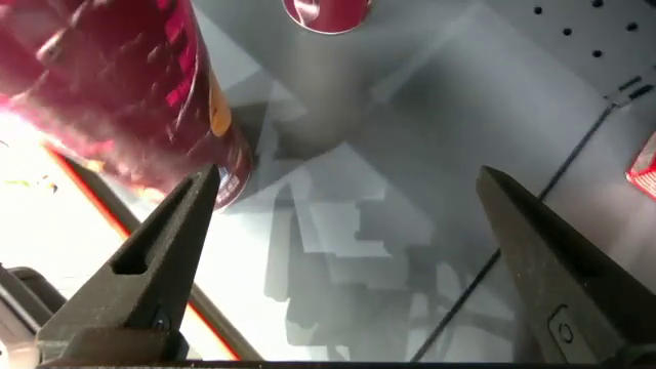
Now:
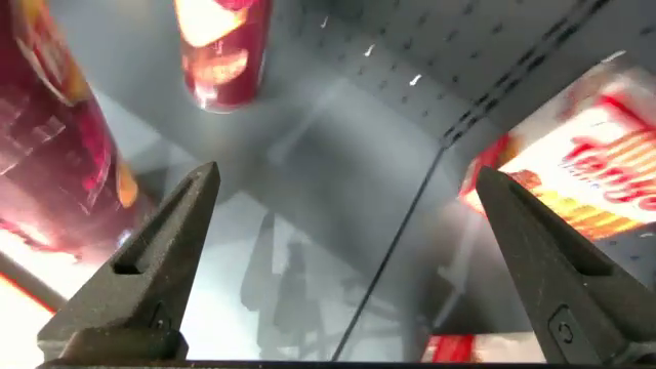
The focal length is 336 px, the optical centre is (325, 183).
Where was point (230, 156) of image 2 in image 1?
[332, 94]
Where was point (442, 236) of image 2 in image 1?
[594, 225]
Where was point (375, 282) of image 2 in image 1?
[494, 270]
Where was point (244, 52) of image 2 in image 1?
out of view
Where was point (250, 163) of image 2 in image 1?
[354, 105]
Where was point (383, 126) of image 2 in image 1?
[528, 71]
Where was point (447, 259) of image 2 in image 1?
hidden
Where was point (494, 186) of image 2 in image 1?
on the gripper
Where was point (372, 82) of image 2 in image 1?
[522, 10]
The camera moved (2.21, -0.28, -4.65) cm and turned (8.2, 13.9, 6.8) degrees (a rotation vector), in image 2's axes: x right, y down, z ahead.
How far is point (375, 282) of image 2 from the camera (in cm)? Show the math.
Match in image 1: (494, 270)
Lens distortion: small
Corrected for the turn = (494, 270) rotated by (-8.2, -13.9, -6.8) degrees = (417, 298)
Disparity in x = 417 - 375 = 42 px
Pixels from centre = 417 - 325 = 92 px
Depth = (focal length * move right - pixels from centre * move ahead) / disparity = (336 * 2.21 - 92 * (-4.65)) / 42 = (742.56 - (-427.8)) / 42 = 1170.36 / 42 = 27.9 cm
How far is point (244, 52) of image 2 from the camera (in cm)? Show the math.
Match in image 1: out of view, so can't triangulate
Depth by eye ≈ 24.9 cm
